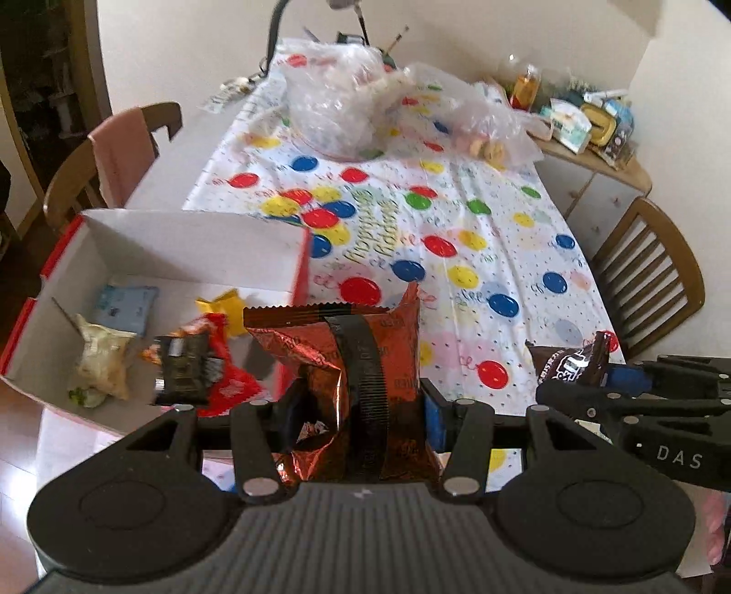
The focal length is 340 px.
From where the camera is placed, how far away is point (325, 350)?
122 mm

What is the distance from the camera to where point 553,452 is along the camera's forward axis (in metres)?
0.07

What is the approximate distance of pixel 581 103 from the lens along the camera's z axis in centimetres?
79.4

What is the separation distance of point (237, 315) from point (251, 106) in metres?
0.55

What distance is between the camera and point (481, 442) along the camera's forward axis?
7.5 centimetres

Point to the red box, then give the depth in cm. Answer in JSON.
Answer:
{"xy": [183, 256], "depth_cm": 34.9}

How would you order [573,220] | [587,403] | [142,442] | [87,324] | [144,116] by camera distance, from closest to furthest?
1. [142,442]
2. [587,403]
3. [87,324]
4. [144,116]
5. [573,220]

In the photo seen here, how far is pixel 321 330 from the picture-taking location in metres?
0.13

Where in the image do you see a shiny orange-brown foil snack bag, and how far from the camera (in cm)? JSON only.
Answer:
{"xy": [347, 366], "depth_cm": 11.8}

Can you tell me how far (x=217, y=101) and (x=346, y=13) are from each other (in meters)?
0.45

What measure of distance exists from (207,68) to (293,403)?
1.11 metres

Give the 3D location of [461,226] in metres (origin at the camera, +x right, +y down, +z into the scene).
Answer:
(0.158, -0.122, 0.515)

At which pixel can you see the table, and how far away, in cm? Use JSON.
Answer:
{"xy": [457, 229], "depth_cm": 51.0}

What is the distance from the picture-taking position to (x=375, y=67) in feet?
1.54

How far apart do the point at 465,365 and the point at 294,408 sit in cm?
30.8

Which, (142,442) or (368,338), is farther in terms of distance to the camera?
(368,338)

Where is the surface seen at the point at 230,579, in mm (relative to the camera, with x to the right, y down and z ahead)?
(-19, 40, 35)

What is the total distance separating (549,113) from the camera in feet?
2.56

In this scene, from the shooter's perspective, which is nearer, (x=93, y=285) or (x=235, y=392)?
(x=235, y=392)

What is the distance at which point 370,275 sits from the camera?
1.409 feet
